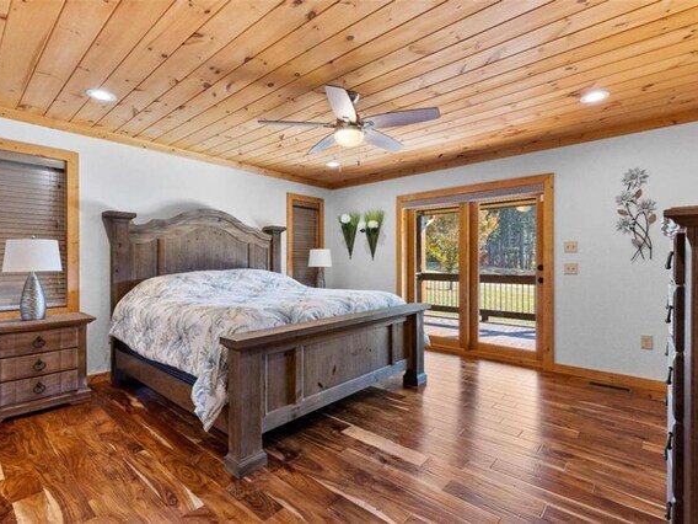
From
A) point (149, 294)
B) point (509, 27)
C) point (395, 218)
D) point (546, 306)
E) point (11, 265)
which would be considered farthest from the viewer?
point (395, 218)

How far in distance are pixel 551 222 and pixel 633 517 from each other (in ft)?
9.23

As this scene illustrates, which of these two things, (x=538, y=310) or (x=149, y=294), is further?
(x=538, y=310)

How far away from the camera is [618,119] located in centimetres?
332

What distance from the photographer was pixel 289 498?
6.00ft

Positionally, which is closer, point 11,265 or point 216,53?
point 216,53

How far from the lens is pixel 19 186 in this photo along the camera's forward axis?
3.10 meters

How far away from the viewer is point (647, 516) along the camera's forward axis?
5.58 feet

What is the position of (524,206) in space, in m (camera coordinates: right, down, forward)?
(1.95, -0.62, 4.23)

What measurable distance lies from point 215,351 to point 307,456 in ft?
2.70

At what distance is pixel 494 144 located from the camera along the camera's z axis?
4.01m

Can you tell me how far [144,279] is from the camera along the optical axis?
3717 millimetres

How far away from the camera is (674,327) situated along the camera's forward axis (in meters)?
1.22

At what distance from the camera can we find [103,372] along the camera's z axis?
140 inches

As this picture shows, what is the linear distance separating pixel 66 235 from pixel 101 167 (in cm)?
71

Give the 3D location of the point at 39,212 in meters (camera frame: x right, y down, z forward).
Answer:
(-2.65, -0.43, 3.21)

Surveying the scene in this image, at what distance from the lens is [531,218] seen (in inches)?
165

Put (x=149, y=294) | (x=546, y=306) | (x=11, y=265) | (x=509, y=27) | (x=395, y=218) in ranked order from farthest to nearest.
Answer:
(x=395, y=218)
(x=546, y=306)
(x=149, y=294)
(x=11, y=265)
(x=509, y=27)

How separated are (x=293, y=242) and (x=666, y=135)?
4.17 meters

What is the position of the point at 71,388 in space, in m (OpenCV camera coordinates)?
(-2.19, 0.99, 2.95)

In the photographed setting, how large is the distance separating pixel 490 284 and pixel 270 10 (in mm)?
3747

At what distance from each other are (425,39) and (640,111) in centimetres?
224

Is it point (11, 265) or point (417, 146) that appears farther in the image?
point (417, 146)
